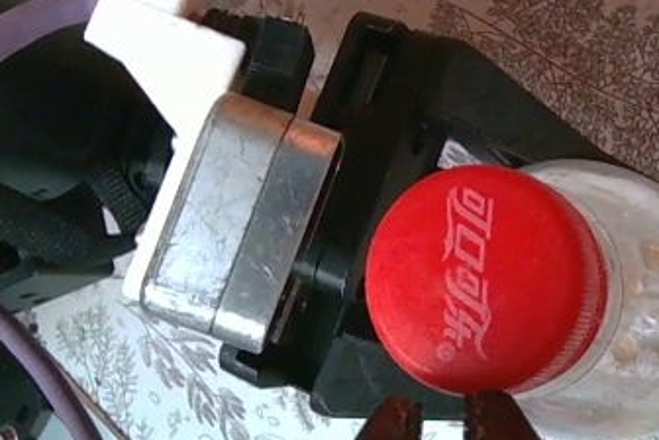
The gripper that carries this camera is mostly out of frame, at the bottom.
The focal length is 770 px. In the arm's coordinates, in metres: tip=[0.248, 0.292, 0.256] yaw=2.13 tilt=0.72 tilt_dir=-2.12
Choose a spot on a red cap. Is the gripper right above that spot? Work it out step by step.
Red cap: at (483, 279)
Where the gripper would land: (653, 337)
Offset right in the picture ~ 0.006 m, after correcting for the viewing angle (in raw pixels, the point is left of the landing spot)
Offset up in the picture ~ 0.019 m
Picture right, in the arm's axes = (cos(yaw), sin(yaw)) = (cos(2.13), sin(2.13)) = (-0.531, 0.848)
Picture up, in the arm's axes = (-sin(yaw), cos(yaw)) = (-0.848, -0.531)
Move = offset right * picture right + offset up * picture up = 0.006 * (-0.531, 0.848) + 0.019 * (-0.848, -0.531) = (-0.019, -0.005) m
New position = tip + move = (0.248, 0.292) + (-0.019, -0.005) = (0.229, 0.287) m
Length of the move = sqrt((-0.019)**2 + (-0.005)**2) = 0.01965 m
Lined up (within 0.02 m)? 0.01965 < 0.02, so yes
